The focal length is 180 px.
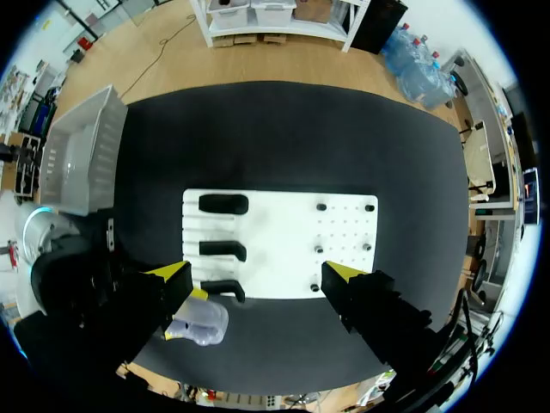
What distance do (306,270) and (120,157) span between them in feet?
1.260

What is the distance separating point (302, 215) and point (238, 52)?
1462 mm

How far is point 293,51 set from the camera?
104.7cm

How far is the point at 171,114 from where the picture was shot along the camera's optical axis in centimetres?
26.5

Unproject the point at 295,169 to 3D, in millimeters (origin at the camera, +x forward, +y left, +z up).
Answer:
(256, -45, 44)

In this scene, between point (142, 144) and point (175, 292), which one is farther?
point (142, 144)

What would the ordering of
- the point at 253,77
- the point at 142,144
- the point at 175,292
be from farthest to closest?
the point at 253,77
the point at 142,144
the point at 175,292

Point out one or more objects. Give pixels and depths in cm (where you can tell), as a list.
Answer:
- board (279, 237): 24.5 cm
- bin (81, 159)
- case (198, 323): 9.0 cm

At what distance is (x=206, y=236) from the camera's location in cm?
24.8

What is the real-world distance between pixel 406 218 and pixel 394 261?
8.1 cm

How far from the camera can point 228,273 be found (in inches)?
9.66

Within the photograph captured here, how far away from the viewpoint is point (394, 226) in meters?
0.249

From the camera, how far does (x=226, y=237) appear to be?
0.247 m

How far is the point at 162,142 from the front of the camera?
0.263 m

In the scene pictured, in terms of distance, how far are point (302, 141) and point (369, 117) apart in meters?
0.143

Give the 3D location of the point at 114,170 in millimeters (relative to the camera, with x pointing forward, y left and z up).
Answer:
(261, 288, 58)

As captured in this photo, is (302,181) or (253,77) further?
(253,77)

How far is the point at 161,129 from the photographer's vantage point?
26.4cm
